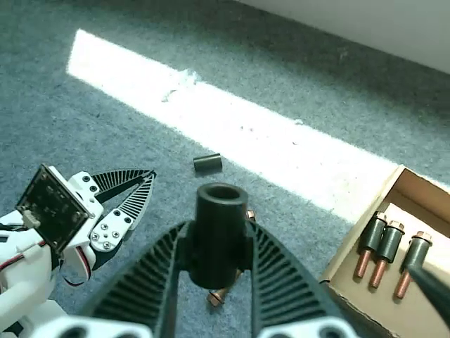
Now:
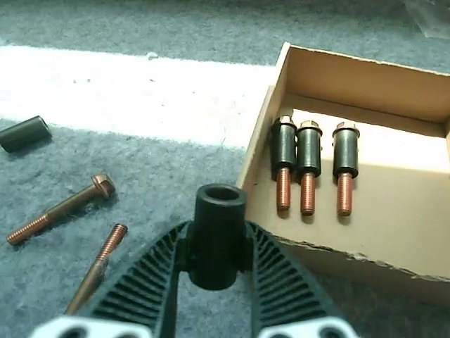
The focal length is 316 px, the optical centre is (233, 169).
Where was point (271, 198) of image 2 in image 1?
[351, 264]
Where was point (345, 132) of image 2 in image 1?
[421, 240]
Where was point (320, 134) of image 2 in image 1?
[402, 234]
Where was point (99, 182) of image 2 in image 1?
[249, 216]
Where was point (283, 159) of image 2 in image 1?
[369, 245]
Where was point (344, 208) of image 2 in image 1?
[399, 294]
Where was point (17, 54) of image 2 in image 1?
[207, 91]
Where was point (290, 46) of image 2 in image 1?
[405, 168]
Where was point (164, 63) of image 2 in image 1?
[306, 131]
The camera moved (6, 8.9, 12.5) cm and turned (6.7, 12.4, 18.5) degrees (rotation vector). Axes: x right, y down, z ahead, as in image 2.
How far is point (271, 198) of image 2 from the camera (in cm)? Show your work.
Match in image 1: (351, 264)
Lens distortion: small
Without the rotation = (351, 264) rotated by (-6.7, -12.4, -18.5) degrees = (310, 267)
Shift in y = 267 - 198 = 69 px
Pixels from centre = 267 - 169 = 98 px
Depth = (focal length · move down - pixels from centre · move ahead) / shift = (316 · 8.9 - 98 · 12.5) / 69 = (2812.4 - 1225) / 69 = 1587.4 / 69 = 23.0 cm
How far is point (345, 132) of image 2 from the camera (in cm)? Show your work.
Match in image 1: (421, 240)
Lens distortion: small
Without the rotation = (421, 240) rotated by (-6.7, -12.4, -18.5) degrees = (358, 221)
Shift in y = 221 - 132 = 89 px
Pixels from centre = 221 - 169 = 52 px
Depth = (focal length · move down - pixels from centre · move ahead) / shift = (316 · 8.9 - 52 · 12.5) / 89 = (2812.4 - 650) / 89 = 2162.4 / 89 = 24.3 cm
